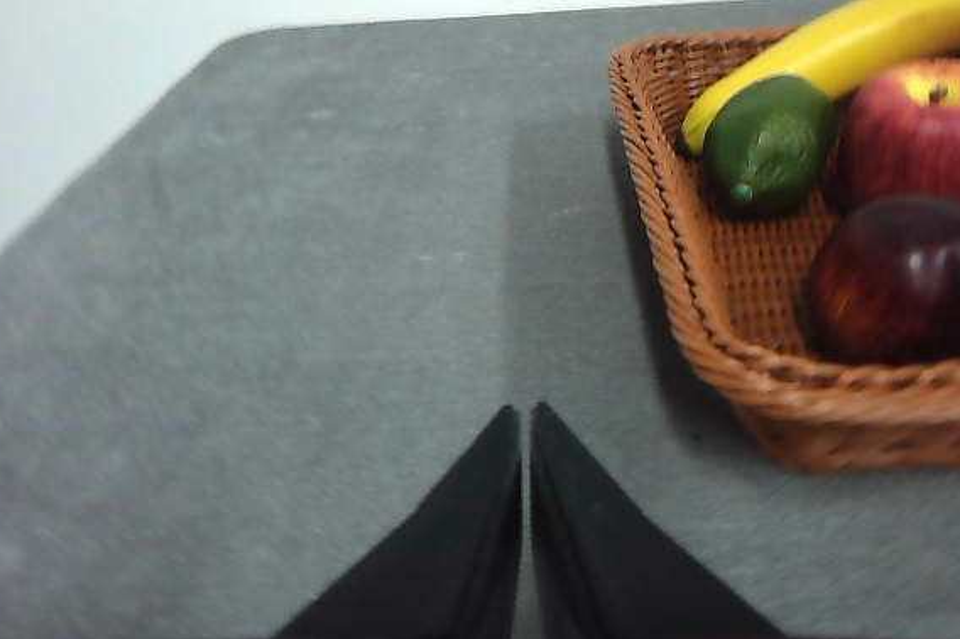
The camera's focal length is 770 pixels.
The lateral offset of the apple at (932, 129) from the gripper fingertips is 16 cm to the right.
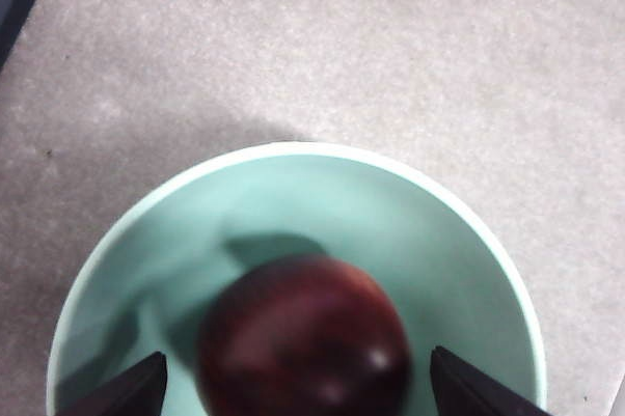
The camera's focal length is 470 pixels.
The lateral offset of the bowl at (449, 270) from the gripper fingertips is 4 cm to the right.
